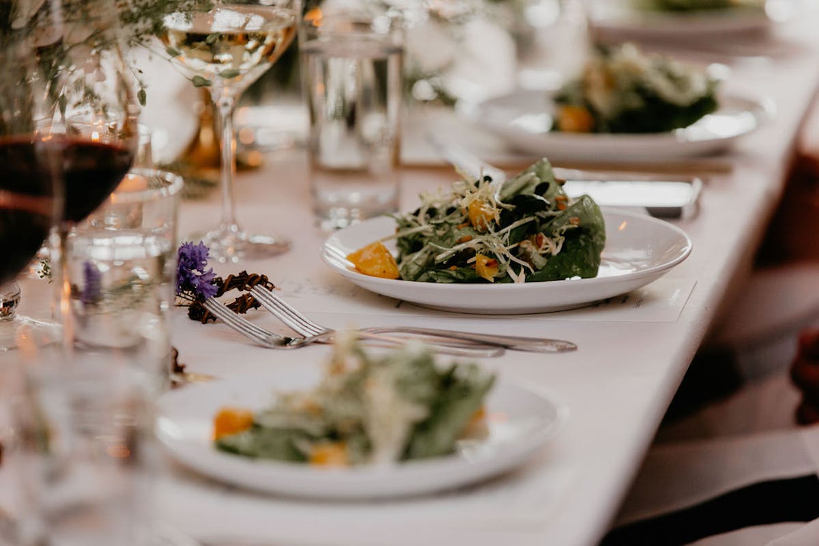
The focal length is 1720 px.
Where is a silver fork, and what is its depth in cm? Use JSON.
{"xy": [451, 336], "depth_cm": 99.3}
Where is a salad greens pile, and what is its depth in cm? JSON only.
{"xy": [370, 411], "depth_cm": 79.2}
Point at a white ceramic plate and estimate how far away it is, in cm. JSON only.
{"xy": [416, 477], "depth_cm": 78.8}
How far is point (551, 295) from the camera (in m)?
1.056
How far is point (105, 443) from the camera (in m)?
0.721
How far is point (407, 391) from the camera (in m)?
0.800
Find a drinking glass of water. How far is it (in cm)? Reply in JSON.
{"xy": [126, 263], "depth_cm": 90.3}
